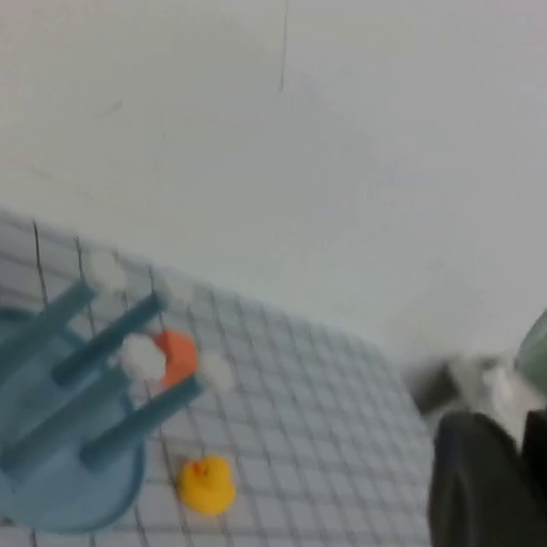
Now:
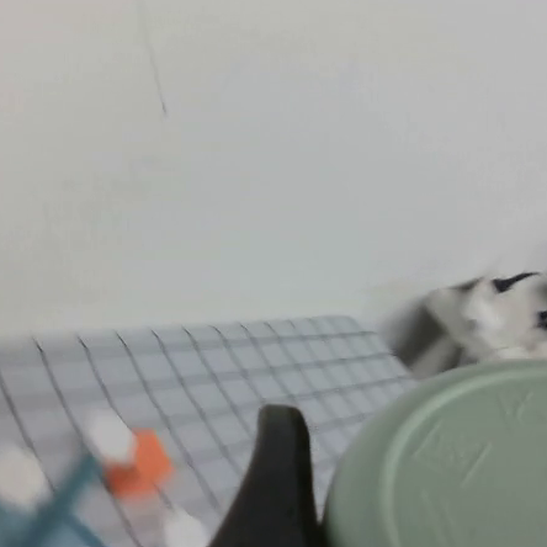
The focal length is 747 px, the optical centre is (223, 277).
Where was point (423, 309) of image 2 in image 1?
[443, 370]
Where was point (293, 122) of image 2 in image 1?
[386, 131]
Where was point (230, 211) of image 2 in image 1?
[310, 193]
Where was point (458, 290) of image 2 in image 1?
[480, 362]
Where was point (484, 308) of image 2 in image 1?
[502, 381]
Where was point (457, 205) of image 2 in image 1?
[503, 271]
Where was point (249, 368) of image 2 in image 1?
[280, 347]
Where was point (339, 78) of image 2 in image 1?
[435, 105]
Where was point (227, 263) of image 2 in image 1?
[291, 242]
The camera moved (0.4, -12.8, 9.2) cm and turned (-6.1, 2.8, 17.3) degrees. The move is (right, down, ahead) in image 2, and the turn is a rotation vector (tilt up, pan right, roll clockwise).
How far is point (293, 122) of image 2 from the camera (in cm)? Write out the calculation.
Match in image 1: (386, 131)
Lens distortion: small
Without the rotation = (386, 131) rotated by (6.1, -2.8, -17.3) degrees = (289, 11)
Shift in y = 11 − 122 = -111 px
Pixels from centre = 11 − 277 = -266 px
Depth = (focal length × move down − pixels from centre × move ahead) ÷ shift = (747 × (-12.8) − (-266) × 9.2) ÷ (-111) = (-9561.6 − (-2447.2)) ÷ (-111) = -7114.4 ÷ (-111) = 64.1 cm
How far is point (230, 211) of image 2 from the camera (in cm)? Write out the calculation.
Match in image 1: (310, 193)
Lens distortion: small
Without the rotation = (310, 193) rotated by (6.1, -2.8, -17.3) degrees = (234, 96)
Shift in y = 96 − 211 = -115 px
Pixels from centre = 96 − 277 = -181 px
Depth = (focal length × move down − pixels from centre × move ahead) ÷ shift = (747 × (-12.8) − (-181) × 9.2) ÷ (-115) = (-9561.6 − (-1665.2)) ÷ (-115) = -7896.4 ÷ (-115) = 68.7 cm
